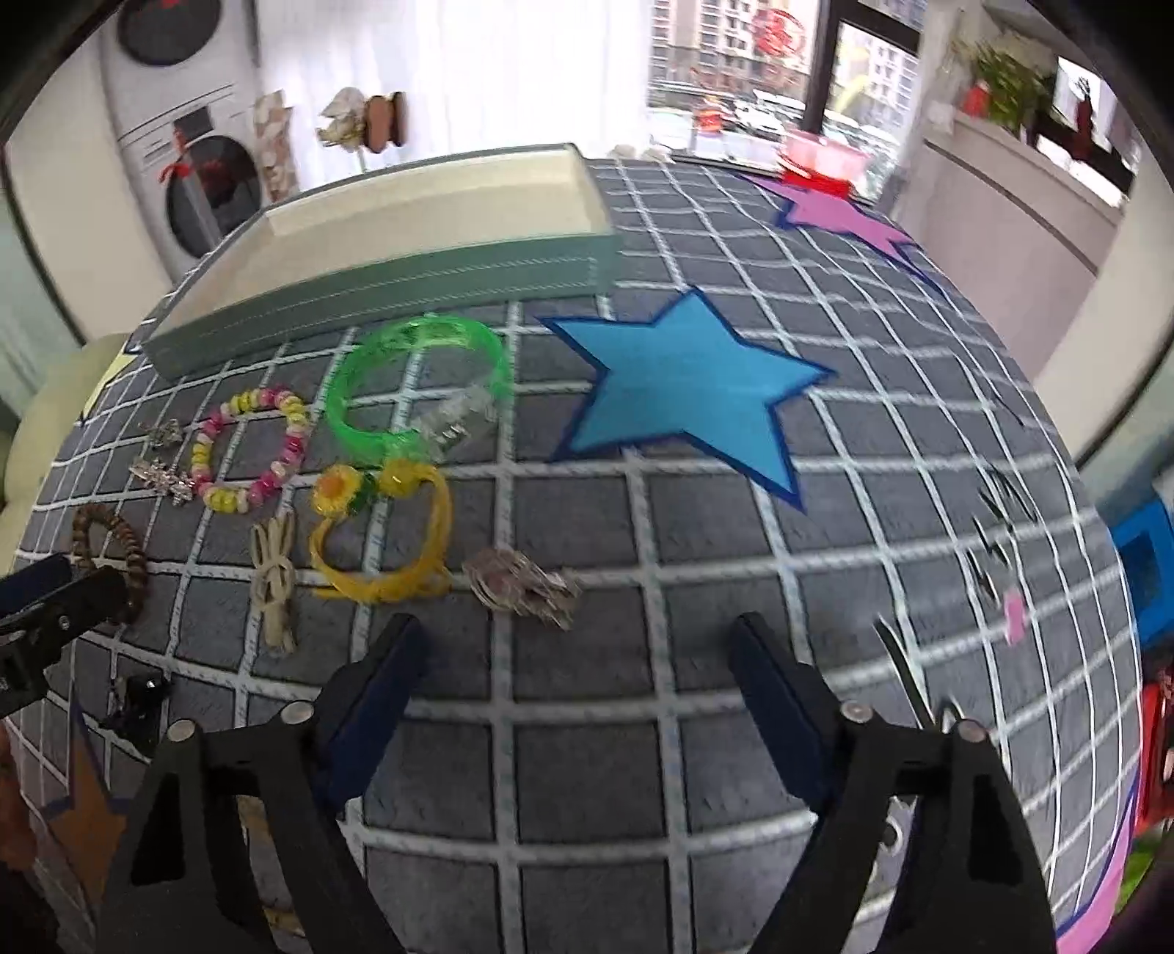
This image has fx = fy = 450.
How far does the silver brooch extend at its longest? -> About 1.4 inches
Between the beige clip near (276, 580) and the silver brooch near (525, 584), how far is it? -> About 3.3 inches
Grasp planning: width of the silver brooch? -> About 0.7 inches
